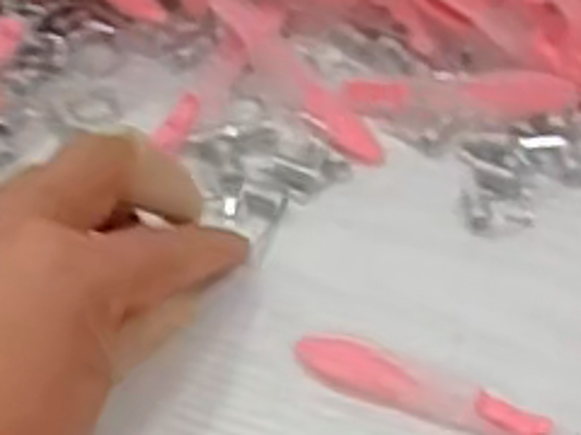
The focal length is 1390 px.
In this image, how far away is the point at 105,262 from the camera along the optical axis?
37.4 centimetres

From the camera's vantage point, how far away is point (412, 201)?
45.1cm

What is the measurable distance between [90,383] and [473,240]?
5.42 inches

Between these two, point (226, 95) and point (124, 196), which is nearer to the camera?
point (124, 196)

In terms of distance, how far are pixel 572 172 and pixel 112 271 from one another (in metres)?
0.17

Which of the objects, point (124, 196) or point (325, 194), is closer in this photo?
point (124, 196)

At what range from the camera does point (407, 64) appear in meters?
0.48

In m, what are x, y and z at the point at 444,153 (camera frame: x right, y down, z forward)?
(0.051, -0.021, 0.462)

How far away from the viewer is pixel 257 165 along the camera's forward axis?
45.7cm

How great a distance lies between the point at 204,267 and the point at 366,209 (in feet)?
0.22

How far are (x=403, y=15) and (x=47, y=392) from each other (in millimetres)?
193

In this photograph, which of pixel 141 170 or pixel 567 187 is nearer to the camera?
pixel 141 170

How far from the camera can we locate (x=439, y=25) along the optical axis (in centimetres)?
47.4

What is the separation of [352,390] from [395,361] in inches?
0.64

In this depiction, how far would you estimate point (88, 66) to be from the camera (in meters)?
0.48

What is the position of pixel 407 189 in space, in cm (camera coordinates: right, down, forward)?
(3.8, -0.9, 45.3)

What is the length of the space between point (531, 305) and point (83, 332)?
0.14m

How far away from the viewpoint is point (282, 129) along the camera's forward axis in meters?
0.47

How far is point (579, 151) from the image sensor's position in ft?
1.52

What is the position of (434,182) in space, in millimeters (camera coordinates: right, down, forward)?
(47, -12, 455)

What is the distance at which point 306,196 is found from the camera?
0.45 meters
